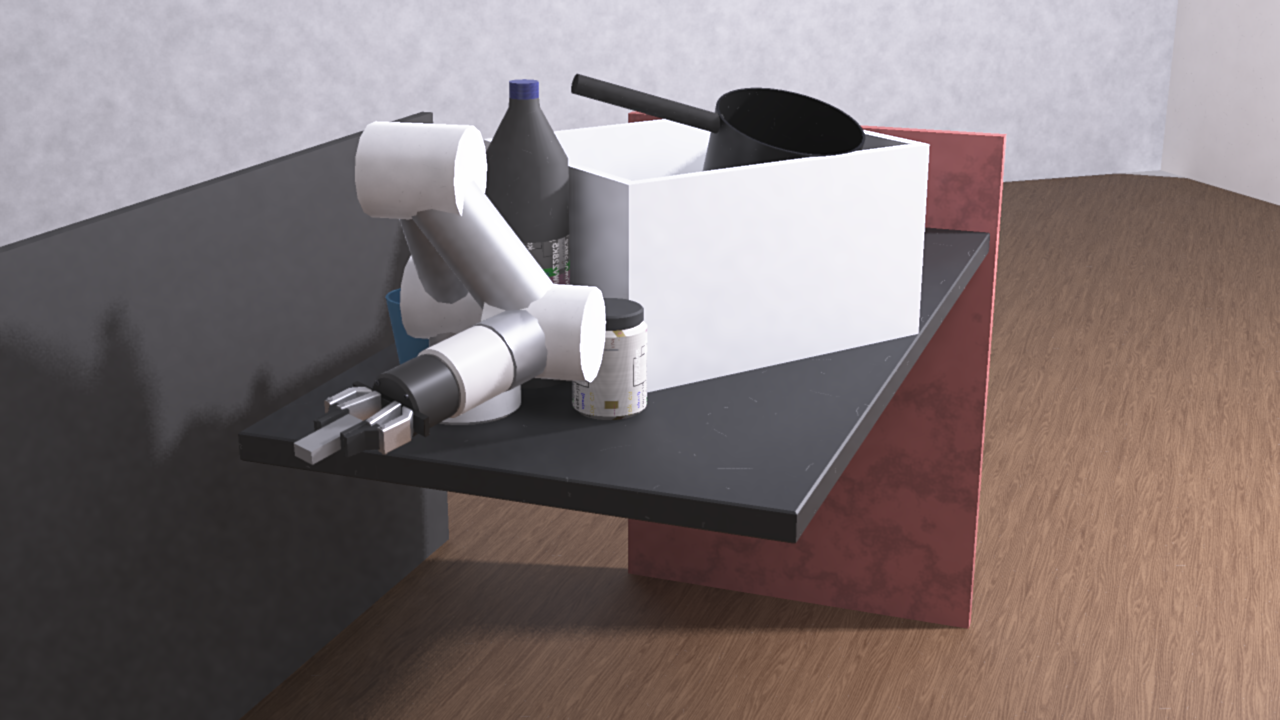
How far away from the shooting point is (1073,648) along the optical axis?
2.459m

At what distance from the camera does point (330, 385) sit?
166.7cm

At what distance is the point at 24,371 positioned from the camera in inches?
69.52

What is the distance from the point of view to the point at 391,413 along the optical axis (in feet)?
4.292

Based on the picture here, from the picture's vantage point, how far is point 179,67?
4.769 m

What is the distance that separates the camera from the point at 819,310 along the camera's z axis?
5.748ft

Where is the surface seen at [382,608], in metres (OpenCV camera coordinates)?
(-0.416, 0.402, 2.582)

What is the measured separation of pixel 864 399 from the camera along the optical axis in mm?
1628

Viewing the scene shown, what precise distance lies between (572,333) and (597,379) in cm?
14.9

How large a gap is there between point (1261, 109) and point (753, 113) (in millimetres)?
4216

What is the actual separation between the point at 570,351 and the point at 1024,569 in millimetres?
1540

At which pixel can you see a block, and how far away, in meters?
(323, 440), 1.275 meters

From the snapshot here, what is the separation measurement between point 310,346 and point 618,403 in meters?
0.898

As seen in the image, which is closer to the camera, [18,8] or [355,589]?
[355,589]

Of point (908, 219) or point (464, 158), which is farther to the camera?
point (908, 219)

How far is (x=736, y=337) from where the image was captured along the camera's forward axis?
169.6 centimetres

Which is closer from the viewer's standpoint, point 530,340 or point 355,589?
point 530,340

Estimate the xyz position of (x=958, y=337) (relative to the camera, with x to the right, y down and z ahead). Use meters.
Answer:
(0.476, -0.034, 2.388)
